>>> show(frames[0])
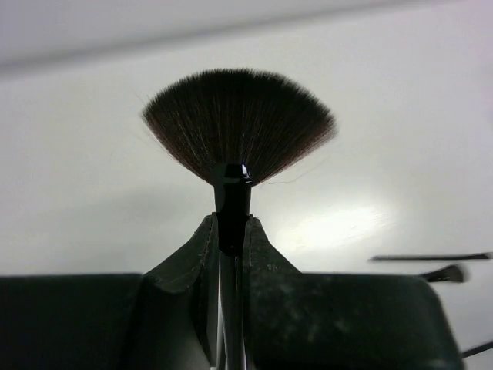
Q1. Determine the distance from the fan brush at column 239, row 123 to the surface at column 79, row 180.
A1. 35.3cm

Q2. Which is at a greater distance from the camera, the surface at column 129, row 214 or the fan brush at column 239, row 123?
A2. the surface at column 129, row 214

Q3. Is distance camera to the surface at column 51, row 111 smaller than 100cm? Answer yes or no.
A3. yes

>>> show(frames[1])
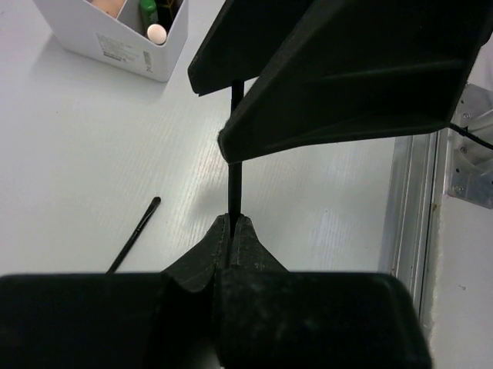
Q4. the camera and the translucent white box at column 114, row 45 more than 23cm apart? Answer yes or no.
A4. yes

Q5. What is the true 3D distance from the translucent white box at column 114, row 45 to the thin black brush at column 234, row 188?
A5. 30.1cm

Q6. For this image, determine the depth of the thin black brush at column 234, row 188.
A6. 14.0cm

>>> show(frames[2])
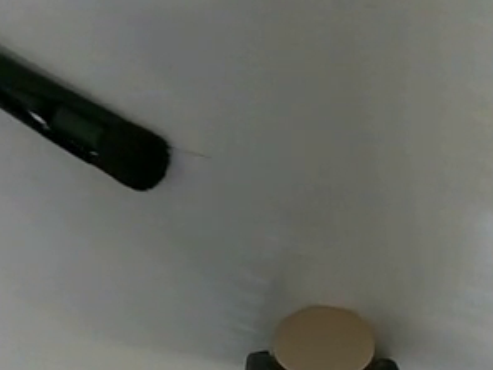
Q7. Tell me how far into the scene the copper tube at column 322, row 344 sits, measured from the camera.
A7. 12.9cm

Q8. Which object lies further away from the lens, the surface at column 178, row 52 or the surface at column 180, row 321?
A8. the surface at column 180, row 321

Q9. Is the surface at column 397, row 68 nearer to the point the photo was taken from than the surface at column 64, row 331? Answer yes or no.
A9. yes

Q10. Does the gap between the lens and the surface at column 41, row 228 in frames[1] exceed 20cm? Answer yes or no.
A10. yes

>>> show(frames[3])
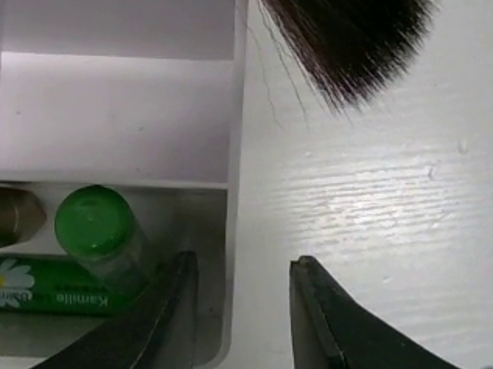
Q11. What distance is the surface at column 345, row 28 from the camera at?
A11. 9.6cm

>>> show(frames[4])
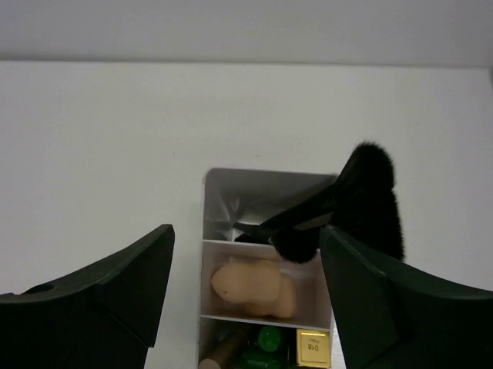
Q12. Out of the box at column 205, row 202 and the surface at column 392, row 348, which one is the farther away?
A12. the box at column 205, row 202

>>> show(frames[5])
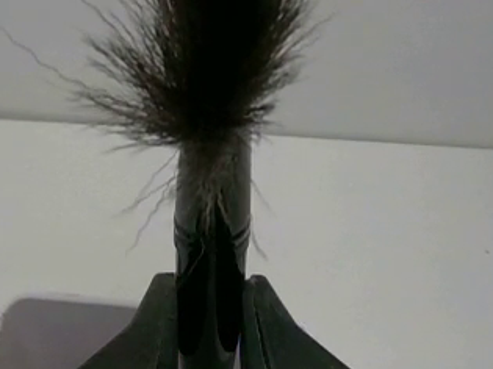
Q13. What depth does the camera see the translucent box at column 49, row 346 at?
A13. 19.6cm

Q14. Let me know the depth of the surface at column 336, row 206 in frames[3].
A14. 22.9cm

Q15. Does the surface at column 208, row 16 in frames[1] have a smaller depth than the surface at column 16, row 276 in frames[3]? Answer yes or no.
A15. no

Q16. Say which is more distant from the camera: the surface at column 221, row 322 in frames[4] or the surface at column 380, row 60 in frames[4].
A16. the surface at column 380, row 60 in frames[4]

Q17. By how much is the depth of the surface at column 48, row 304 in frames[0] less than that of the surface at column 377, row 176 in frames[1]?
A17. 38.9cm

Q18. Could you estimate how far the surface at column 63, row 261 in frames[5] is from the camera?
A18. 35.0cm

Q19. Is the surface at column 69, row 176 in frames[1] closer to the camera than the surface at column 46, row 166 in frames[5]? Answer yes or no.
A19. yes

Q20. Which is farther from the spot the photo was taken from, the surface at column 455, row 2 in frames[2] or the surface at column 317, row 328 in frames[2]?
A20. the surface at column 317, row 328 in frames[2]

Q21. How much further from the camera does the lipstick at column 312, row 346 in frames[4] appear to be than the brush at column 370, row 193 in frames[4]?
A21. 3.1cm

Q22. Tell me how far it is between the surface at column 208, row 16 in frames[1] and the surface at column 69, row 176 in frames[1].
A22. 29.5cm

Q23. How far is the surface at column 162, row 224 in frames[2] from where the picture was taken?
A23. 13.4cm

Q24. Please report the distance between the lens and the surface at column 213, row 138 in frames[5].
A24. 8.7cm

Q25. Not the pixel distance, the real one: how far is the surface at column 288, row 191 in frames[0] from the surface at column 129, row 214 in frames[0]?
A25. 21.4cm

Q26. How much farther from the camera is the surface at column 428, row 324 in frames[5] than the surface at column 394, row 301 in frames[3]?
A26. 10.1cm

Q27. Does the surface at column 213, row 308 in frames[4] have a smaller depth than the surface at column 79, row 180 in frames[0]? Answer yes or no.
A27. yes

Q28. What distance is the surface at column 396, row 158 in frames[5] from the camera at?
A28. 41.1cm

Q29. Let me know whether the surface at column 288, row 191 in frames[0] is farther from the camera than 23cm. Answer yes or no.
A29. yes

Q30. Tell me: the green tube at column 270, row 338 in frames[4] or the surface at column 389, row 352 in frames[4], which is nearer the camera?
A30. the surface at column 389, row 352 in frames[4]

